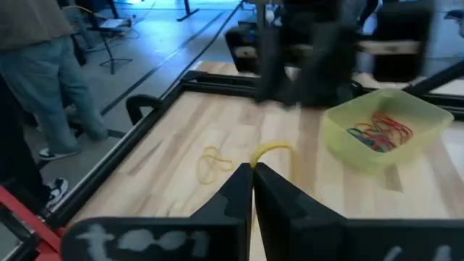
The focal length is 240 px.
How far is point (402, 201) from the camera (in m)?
0.352
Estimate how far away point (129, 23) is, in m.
3.818
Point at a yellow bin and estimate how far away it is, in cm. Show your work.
Location: (428, 119)
Endpoints: (328, 148), (438, 108)
Apparent span = √((438 − 328)² + (148 − 108)²) = 117 px
Real span ≈ 21.2 cm
Distance from the camera = focal length × real span ÷ apparent span = 240 × 21.2 ÷ 117 = 43.5 cm
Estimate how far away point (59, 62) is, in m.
1.405
